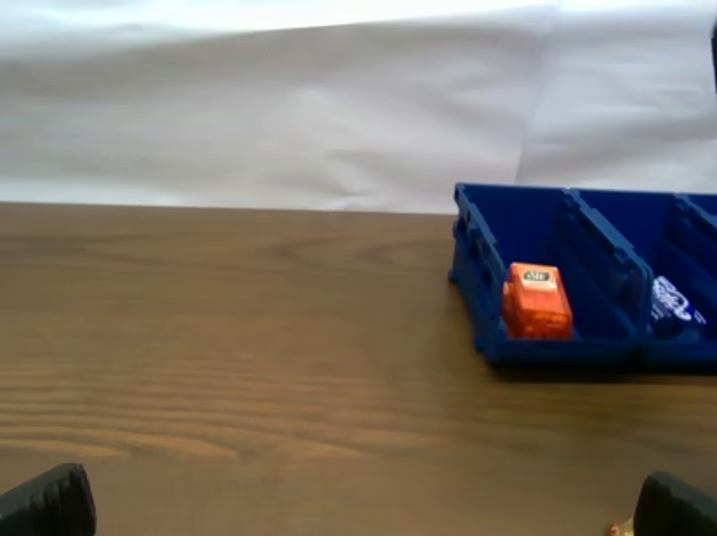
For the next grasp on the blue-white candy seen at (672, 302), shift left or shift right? Right
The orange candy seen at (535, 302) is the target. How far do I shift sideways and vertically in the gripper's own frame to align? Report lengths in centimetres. Right 10.9 centimetres, then down 10.5 centimetres
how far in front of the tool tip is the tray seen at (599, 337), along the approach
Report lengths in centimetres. 28.9 centimetres
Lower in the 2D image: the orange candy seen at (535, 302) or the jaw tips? The jaw tips
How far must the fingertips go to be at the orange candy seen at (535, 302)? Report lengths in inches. 12.7 inches
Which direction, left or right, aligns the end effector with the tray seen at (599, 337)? Right
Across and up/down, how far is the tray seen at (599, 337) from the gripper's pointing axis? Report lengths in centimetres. Right 16.0 centimetres, then down 13.3 centimetres
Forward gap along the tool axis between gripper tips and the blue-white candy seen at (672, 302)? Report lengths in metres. 0.320 metres
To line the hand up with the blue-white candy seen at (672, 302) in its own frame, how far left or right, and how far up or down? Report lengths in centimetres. Right 22.1 centimetres, then down 11.9 centimetres
